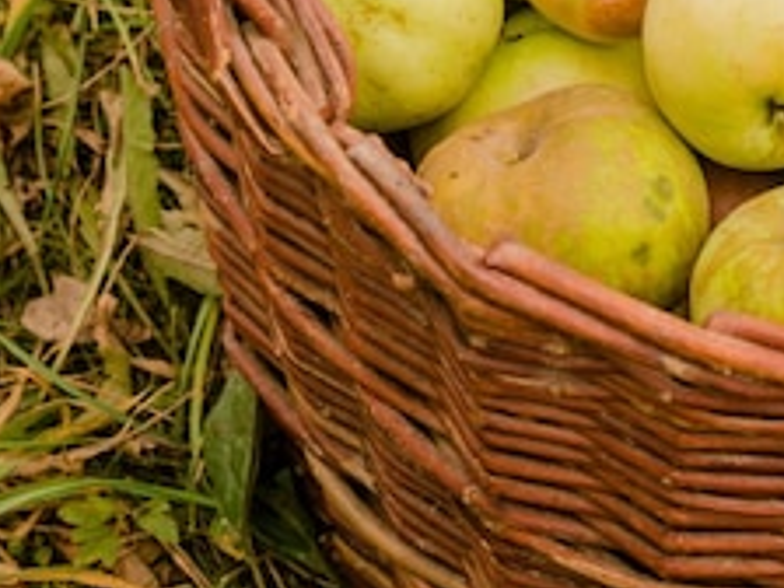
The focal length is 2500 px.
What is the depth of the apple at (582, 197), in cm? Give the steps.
Edge pixels: (426, 153), (702, 246)
Real span ≈ 21.9 cm
Span in pixels = √((702 - 426)² + (246 - 153)²) = 291 px
Distance from the camera = focal length · real span / span in pixels = 2500 · 21.9 / 291 = 188.1 cm
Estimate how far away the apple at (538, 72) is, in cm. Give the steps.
Edge pixels: (413, 140), (643, 77)
Real span ≈ 20.3 cm
Span in pixels = √((643 - 413)² + (140 - 77)²) = 238 px
Distance from the camera = focal length · real span / span in pixels = 2500 · 20.3 / 238 = 213.2 cm
